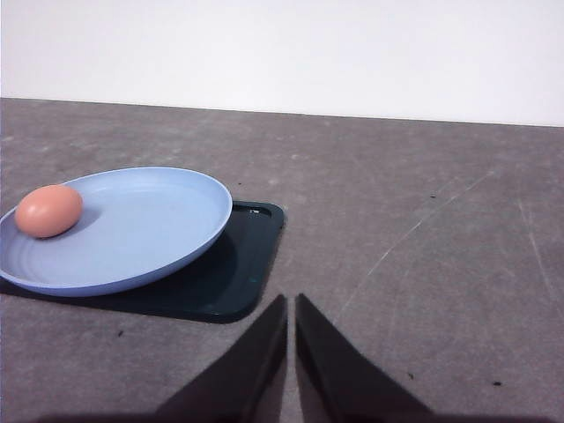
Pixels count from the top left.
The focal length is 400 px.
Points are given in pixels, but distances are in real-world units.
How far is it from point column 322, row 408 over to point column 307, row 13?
26.3 inches
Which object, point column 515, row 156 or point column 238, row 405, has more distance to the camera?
Point column 515, row 156
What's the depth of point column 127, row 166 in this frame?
20.4 inches
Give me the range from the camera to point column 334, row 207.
17.1 inches
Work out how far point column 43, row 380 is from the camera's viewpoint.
9.7 inches
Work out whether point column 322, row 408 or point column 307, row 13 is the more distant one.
Point column 307, row 13
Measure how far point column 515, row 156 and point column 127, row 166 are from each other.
21.1 inches
